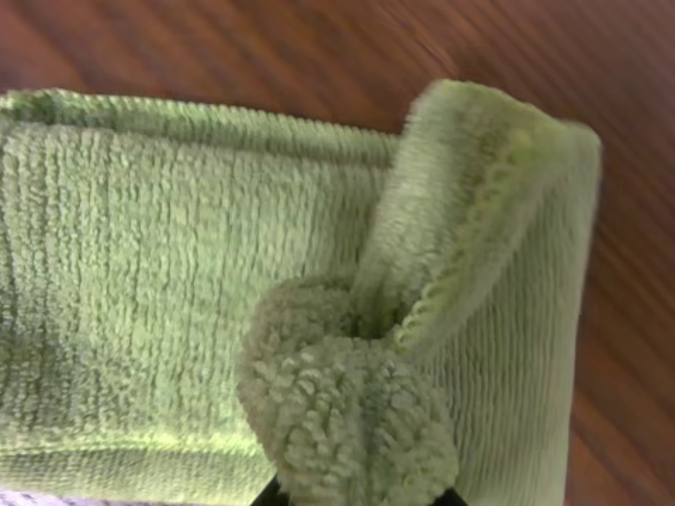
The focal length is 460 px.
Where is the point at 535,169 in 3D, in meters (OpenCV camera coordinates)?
(0.046, -0.020, 0.105)

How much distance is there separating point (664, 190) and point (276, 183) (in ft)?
0.445

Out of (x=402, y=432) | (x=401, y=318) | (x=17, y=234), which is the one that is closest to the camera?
(x=402, y=432)

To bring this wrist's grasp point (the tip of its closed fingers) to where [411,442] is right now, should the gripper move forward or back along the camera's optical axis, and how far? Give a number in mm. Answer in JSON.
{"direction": "back", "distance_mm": 26}

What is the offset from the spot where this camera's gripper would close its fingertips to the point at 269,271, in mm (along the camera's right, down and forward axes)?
(-21, -29, 30)

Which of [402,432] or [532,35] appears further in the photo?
[532,35]

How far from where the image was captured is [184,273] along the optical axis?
0.402 ft

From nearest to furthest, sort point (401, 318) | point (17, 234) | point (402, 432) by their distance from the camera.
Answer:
point (402, 432), point (401, 318), point (17, 234)

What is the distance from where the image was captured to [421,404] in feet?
0.251

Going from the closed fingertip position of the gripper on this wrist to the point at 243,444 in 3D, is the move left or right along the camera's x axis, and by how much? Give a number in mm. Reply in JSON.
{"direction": "left", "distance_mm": 28}

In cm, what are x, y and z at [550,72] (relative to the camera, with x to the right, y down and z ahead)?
(7.2, -6.1, 15.0)

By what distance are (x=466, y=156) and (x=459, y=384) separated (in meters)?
0.061

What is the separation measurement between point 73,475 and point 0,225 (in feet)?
0.227

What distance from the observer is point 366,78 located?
0.142 m

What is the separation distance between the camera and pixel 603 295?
6.07 inches

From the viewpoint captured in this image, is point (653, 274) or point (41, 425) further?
point (653, 274)

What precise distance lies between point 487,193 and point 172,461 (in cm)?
11.0

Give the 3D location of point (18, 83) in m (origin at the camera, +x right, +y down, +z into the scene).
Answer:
(-0.089, -0.048, 0.129)

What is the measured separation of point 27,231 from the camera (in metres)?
0.119

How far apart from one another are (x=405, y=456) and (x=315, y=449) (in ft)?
0.042

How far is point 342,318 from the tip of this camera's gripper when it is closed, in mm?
21

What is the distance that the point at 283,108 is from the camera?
0.139 m

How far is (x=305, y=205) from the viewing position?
0.125 metres

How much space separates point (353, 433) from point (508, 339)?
2.77 inches

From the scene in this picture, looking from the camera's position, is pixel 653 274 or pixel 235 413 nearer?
pixel 235 413

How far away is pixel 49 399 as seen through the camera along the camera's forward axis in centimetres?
12.0

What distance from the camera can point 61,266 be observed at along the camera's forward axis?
4.73 inches
